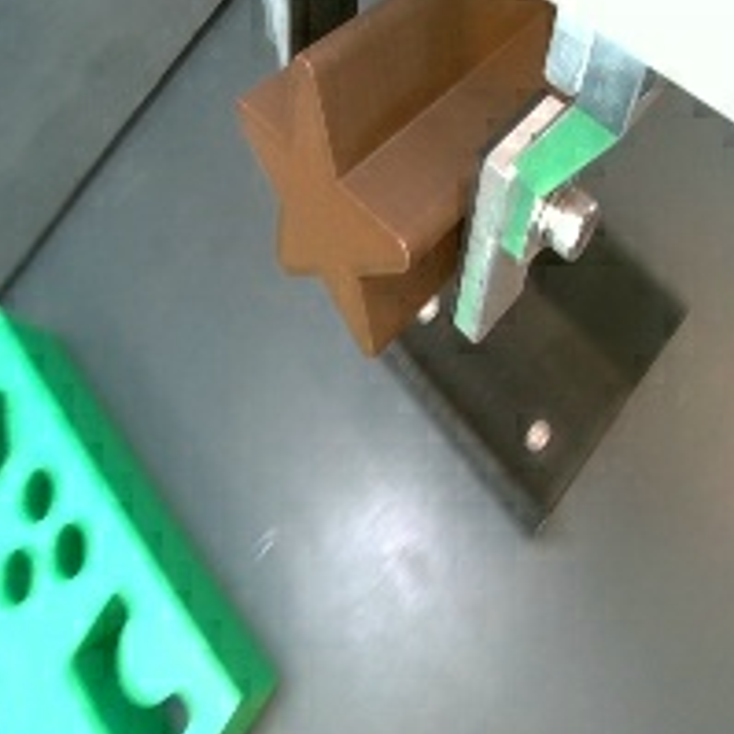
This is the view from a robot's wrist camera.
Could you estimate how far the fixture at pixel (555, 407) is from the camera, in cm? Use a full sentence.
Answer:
Judging by eye, the fixture at pixel (555, 407) is 29.5 centimetres from the camera.
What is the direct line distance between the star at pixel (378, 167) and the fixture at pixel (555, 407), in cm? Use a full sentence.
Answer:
The fixture at pixel (555, 407) lies at a distance from the star at pixel (378, 167) of about 20.1 centimetres.
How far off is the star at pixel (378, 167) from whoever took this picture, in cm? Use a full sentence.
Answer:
The estimated depth of the star at pixel (378, 167) from the camera is 12.3 centimetres.
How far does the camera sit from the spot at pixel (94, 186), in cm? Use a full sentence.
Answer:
In this image, the depth of the spot at pixel (94, 186) is roughly 39.5 centimetres.
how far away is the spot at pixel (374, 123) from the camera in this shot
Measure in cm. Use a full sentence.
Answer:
The camera depth at the spot at pixel (374, 123) is 12.5 centimetres.
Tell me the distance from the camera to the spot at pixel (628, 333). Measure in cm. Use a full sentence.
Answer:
The z-distance from the camera to the spot at pixel (628, 333) is 28.1 centimetres.
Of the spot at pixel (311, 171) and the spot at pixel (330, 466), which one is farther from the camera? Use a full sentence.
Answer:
Of the spot at pixel (330, 466) and the spot at pixel (311, 171), the more distant from the viewpoint is the spot at pixel (330, 466).
